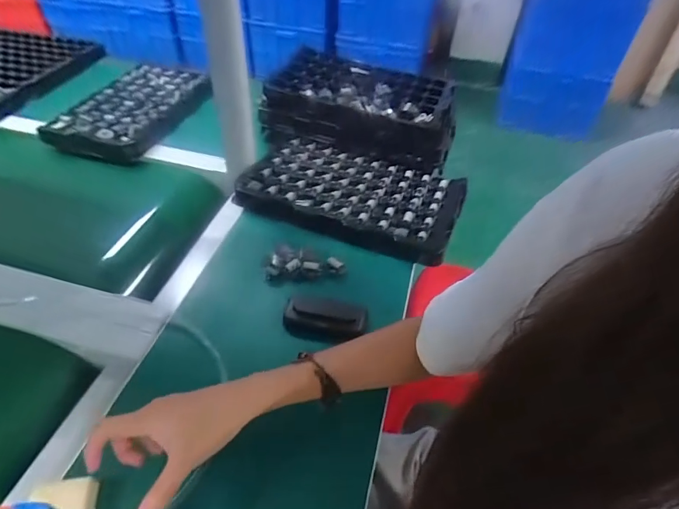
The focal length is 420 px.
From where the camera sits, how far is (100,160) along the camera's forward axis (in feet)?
2.619

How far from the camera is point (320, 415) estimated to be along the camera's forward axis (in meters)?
0.473

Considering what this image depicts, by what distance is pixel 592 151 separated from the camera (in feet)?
6.804

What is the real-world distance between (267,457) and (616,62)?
2.209m

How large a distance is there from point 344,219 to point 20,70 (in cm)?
87.4

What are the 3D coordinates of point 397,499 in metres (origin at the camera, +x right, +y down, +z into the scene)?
(0.070, 0.293, 0.507)

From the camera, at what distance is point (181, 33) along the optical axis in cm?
245.9

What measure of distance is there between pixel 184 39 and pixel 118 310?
96.39 inches

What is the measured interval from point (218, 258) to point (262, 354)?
17.1 centimetres

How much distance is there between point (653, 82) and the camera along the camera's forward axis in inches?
79.57

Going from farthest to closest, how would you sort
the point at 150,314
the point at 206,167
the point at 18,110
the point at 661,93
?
the point at 661,93 > the point at 18,110 > the point at 206,167 > the point at 150,314

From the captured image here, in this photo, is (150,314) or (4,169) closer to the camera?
(150,314)

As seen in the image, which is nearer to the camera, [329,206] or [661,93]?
[329,206]

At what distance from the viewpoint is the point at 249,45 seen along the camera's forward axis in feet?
8.151

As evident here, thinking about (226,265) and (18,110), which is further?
(18,110)

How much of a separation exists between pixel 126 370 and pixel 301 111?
532mm

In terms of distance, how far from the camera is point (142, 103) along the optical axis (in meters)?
0.900

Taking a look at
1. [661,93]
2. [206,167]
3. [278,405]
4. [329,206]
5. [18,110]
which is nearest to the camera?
[278,405]

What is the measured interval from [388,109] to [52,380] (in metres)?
0.661

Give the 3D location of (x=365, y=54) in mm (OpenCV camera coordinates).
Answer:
(126, -980, 2081)

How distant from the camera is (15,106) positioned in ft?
2.921

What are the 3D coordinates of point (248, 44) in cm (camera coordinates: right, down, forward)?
(-53.0, -122.6, 247.3)

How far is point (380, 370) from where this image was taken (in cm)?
42.5
